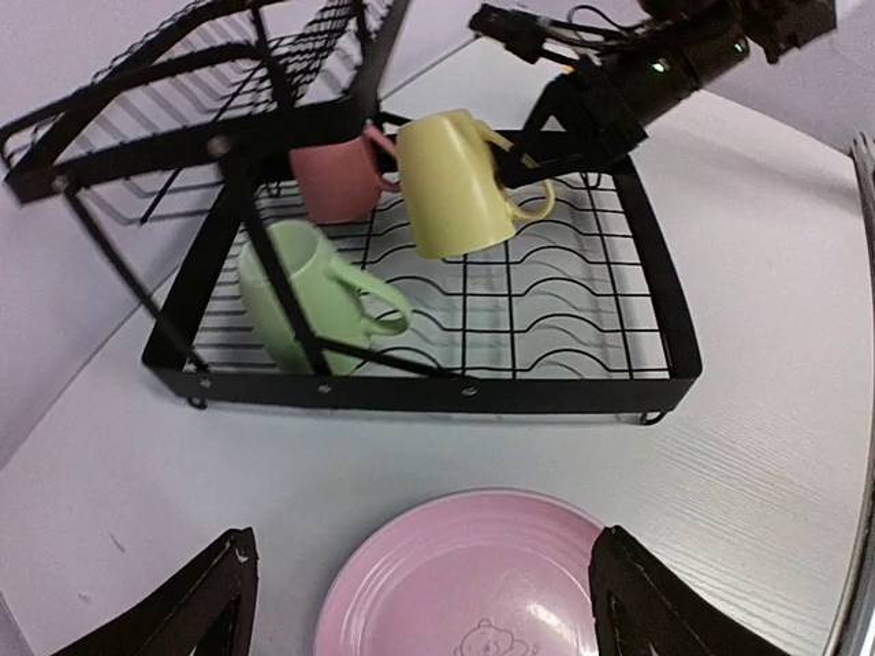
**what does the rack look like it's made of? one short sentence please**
it looks like it's made of black-coated metal.

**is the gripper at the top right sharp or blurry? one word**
blurry

**How far left/right, up/down and in/out from the fingertips is the pink mug at (x=339, y=174)?**
77 mm left, 35 mm up and 358 mm forward.

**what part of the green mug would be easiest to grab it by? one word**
handle

